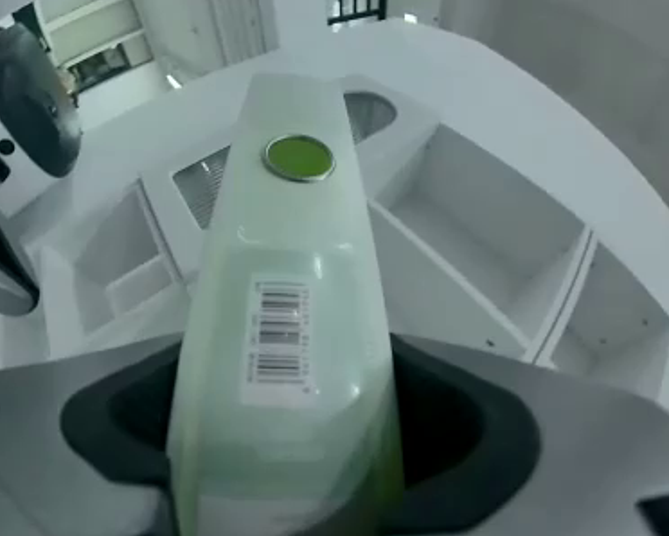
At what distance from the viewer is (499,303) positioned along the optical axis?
25.32 inches

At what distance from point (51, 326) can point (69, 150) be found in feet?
2.104

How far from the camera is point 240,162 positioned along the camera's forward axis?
0.108 m

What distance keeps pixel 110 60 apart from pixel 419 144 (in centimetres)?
599.6

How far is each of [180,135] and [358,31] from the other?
1.731 metres

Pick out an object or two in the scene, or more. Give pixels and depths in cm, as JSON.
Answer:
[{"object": "barcode label", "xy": [277, 337], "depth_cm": 8.6}]

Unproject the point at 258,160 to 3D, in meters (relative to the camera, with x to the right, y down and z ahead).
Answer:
(-0.034, -0.047, 0.110)

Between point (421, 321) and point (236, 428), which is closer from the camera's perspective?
point (236, 428)

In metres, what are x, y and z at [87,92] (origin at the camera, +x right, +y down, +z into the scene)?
(-4.751, -3.105, 3.170)

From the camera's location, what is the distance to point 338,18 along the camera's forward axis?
171.2 centimetres

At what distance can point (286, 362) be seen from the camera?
83 millimetres

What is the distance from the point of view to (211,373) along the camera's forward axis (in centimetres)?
7.8

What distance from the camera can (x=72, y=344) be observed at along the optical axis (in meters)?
0.353

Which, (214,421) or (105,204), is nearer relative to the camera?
(214,421)

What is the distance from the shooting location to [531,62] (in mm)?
2992

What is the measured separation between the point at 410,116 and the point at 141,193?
620mm

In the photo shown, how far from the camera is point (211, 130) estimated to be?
0.950 metres

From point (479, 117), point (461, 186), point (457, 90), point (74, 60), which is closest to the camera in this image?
point (461, 186)
